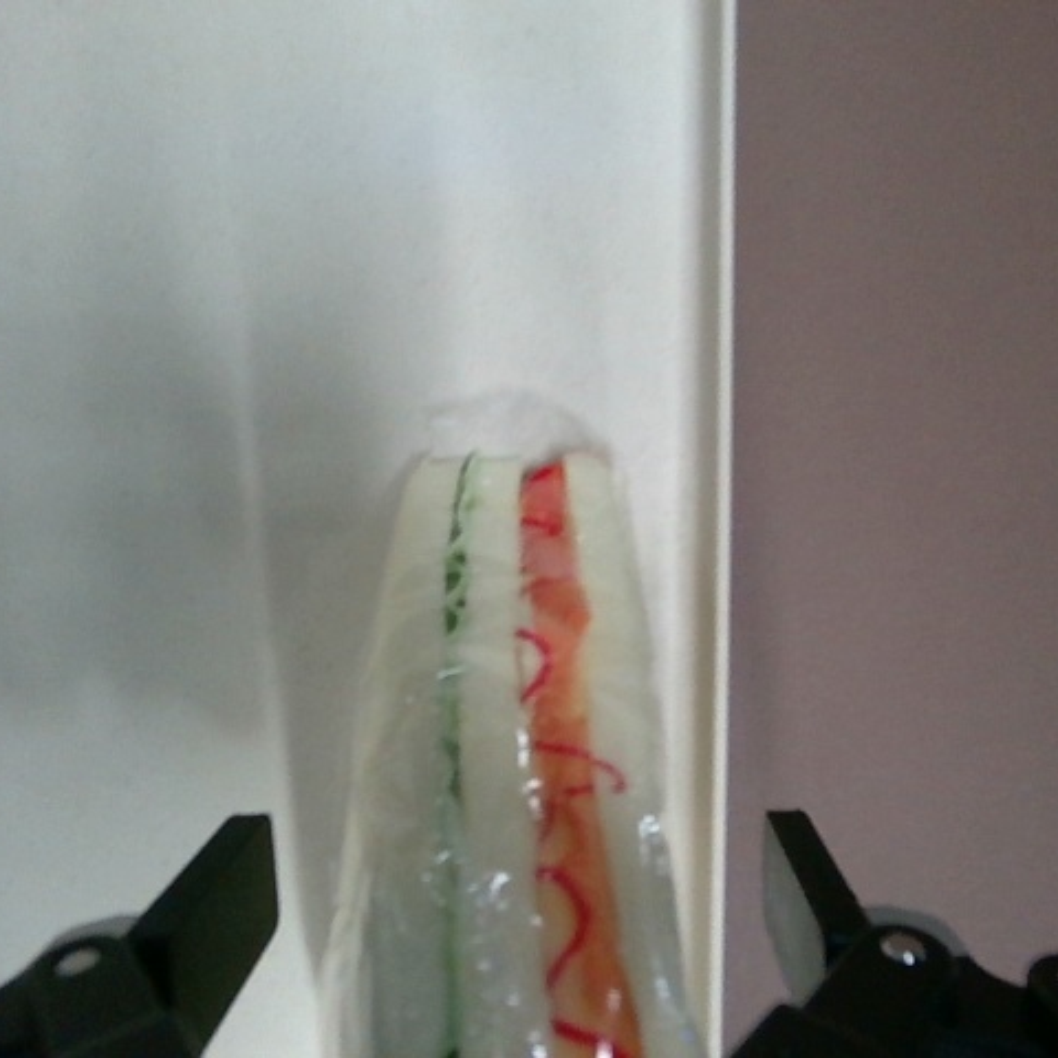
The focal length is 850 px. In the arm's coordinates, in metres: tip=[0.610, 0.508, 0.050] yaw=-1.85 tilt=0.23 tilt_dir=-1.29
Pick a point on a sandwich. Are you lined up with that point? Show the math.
Sandwich: at (516, 772)
Where the gripper would land: (527, 821)
Offset right in the picture ≈ -0.003 m
Offset up in the picture ≈ 0.015 m
Picture right, in the arm's axes = (cos(yaw), sin(yaw)) = (cos(-1.85), sin(-1.85)) = (-0.276, -0.961)
Picture up, in the arm's axes = (-sin(yaw), cos(yaw)) = (0.961, -0.276)
Move = offset right × picture right + offset up × picture up = -0.003 × (-0.276, -0.961) + 0.015 × (0.961, -0.276) = (0.015, -0.001) m
Goal = tip + move = (0.610, 0.508) + (0.015, -0.001) = (0.625, 0.507) m
Length of the move = √(0.015² + (-0.001)²) = 0.015 m
Lined up (within 0.02 m)? 0.015 < 0.02, so yes
